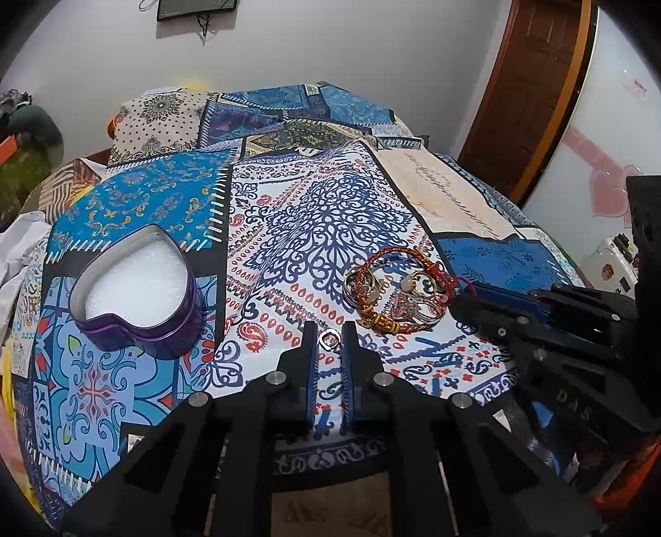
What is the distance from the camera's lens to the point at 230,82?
1.02 metres

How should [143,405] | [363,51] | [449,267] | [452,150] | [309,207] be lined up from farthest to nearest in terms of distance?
[452,150] > [363,51] > [309,207] > [449,267] > [143,405]

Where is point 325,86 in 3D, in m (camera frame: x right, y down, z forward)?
(-0.018, -0.584, 0.673)

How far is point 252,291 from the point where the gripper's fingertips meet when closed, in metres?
0.05

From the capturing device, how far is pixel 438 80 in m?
1.36

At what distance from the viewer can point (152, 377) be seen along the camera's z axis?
0.380ft

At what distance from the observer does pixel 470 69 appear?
1314mm

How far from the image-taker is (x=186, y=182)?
23.8 centimetres

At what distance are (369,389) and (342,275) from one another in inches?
3.14

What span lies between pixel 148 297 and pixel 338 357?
0.405ft

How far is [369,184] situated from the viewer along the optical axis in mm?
217

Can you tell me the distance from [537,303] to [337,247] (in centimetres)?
12.9

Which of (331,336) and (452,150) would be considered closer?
(331,336)

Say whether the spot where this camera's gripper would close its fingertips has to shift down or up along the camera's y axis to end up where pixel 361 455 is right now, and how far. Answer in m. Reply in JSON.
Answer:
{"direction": "down", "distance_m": 0.034}

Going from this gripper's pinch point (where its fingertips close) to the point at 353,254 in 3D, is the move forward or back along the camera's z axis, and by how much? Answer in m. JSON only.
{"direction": "forward", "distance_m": 0.028}

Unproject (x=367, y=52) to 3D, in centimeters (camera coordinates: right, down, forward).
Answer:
(21.8, -128.4, 110.8)

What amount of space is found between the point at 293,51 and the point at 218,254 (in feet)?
4.63

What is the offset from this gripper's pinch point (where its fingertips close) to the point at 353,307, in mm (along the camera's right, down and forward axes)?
(12, -13, 5)

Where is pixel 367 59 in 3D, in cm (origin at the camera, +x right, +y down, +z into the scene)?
(22.1, -125.5, 115.3)

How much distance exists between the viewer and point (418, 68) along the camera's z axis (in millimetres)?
1265

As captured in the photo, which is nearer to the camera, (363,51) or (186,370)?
(186,370)

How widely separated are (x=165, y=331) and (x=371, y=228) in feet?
0.48

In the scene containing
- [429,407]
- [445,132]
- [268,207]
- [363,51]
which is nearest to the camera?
[429,407]

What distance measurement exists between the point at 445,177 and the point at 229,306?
13.14 inches

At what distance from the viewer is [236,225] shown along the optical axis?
8.57 inches

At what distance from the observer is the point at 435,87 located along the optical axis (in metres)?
1.41

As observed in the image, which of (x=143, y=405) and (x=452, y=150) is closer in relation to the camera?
(x=143, y=405)
